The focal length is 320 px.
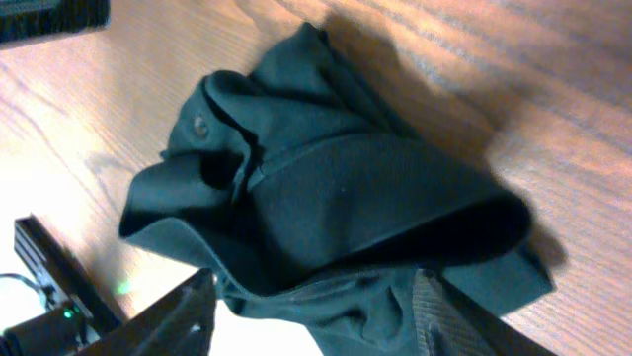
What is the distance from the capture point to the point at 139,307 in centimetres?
37.4

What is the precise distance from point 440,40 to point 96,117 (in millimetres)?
369

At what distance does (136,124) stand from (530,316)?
0.362 m

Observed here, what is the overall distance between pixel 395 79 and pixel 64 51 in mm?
400

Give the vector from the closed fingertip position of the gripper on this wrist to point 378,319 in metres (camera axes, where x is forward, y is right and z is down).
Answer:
(0.088, 0.038, 0.047)

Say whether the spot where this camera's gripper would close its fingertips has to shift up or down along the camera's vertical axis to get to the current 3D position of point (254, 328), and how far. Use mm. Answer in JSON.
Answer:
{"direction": "down", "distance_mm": 100}

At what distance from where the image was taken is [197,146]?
187mm

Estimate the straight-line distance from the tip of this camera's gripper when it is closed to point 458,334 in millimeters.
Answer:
41

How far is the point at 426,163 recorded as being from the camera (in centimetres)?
13.8

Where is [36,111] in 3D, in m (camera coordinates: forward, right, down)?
(0.437, -0.382, -0.090)

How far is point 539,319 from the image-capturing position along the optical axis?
173mm

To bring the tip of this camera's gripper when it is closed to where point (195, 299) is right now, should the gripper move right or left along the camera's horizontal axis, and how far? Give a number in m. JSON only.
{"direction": "left", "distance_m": 0.029}

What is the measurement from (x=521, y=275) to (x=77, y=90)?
0.465 metres

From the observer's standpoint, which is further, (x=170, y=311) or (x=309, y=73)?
(x=309, y=73)

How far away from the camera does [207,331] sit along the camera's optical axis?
3.46 inches

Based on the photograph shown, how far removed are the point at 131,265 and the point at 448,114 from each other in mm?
371

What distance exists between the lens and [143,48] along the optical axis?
0.999ft

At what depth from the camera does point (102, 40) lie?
33.6 centimetres

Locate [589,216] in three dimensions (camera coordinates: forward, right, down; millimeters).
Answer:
(156, 136, 19)

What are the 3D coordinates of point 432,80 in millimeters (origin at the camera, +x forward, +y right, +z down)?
(183, 68, -55)

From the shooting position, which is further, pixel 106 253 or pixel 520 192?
pixel 106 253

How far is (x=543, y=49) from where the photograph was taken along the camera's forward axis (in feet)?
0.511

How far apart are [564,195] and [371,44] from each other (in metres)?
0.133

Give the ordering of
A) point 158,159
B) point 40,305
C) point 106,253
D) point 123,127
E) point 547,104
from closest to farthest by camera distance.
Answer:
point 547,104, point 158,159, point 123,127, point 106,253, point 40,305

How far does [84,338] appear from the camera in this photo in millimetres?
391

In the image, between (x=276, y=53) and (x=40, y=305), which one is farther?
(x=40, y=305)

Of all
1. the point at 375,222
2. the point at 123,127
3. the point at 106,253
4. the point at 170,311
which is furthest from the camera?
the point at 106,253
